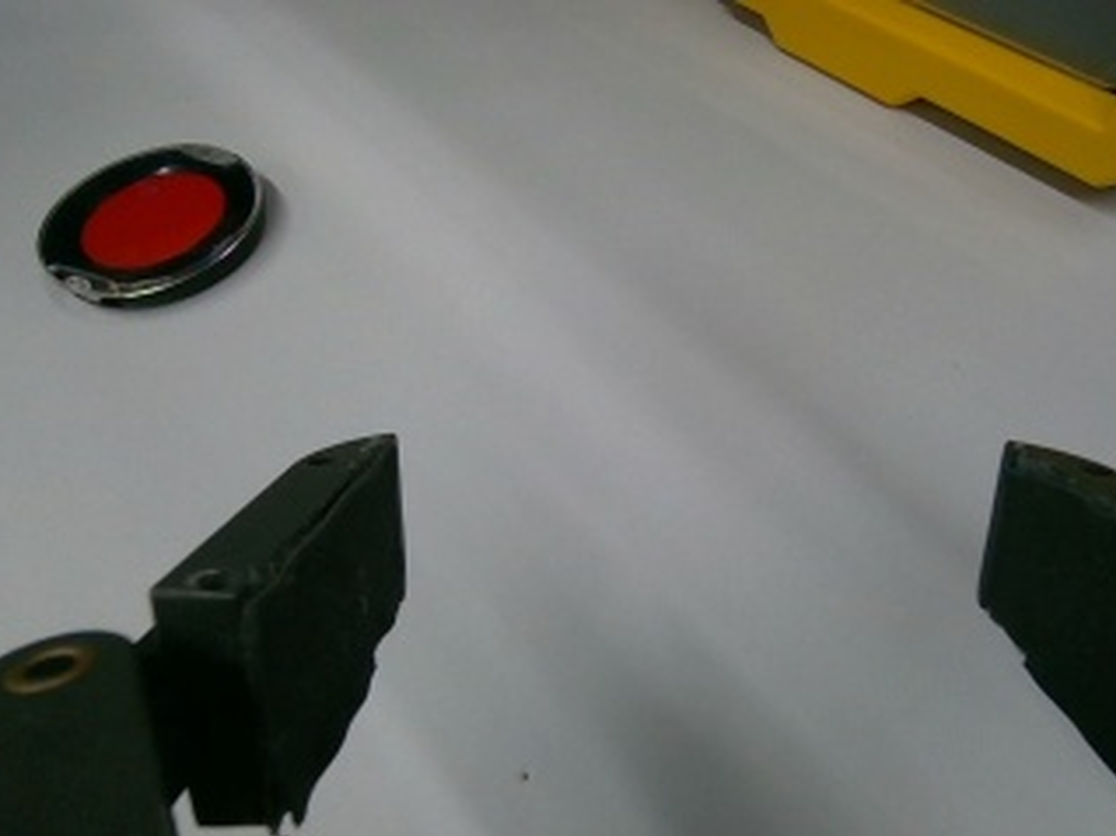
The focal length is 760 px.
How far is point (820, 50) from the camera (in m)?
0.249
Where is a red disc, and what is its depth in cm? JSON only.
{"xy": [159, 218], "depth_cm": 21.9}
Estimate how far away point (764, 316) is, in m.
0.196
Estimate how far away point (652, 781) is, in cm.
13.6
